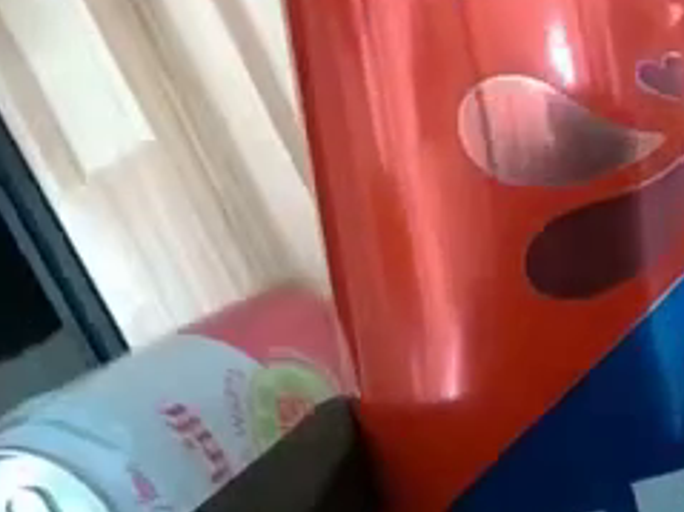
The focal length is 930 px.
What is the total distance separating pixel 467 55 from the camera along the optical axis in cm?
8.2

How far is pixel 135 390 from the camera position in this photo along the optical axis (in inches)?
9.21

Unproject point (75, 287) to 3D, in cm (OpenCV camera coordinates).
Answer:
(-9.2, 1.2, 36.1)

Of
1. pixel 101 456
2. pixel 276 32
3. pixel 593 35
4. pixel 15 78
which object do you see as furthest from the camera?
pixel 15 78

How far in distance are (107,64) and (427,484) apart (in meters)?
0.273

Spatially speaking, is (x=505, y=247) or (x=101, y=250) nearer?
(x=505, y=247)

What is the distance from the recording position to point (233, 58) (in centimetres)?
30.9

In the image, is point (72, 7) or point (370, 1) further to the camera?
point (72, 7)

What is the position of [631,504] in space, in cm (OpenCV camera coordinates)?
(2.6, 2.2, 7.8)

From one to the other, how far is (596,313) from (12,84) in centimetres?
31.2

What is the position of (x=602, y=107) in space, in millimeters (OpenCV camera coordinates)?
(23, -13, 78)

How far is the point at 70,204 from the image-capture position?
35.5cm

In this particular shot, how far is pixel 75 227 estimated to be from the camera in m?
0.356

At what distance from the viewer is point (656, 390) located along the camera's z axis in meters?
0.077

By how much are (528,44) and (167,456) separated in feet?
0.541

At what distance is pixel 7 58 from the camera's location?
0.353 meters

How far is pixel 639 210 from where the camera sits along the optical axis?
7.7 cm

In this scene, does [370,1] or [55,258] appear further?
[55,258]

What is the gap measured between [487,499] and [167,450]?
15.0cm

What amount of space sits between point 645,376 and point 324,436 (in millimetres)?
33

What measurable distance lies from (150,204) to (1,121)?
0.065m

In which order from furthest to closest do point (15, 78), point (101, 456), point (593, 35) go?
1. point (15, 78)
2. point (101, 456)
3. point (593, 35)

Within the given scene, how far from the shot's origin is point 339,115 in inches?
3.67
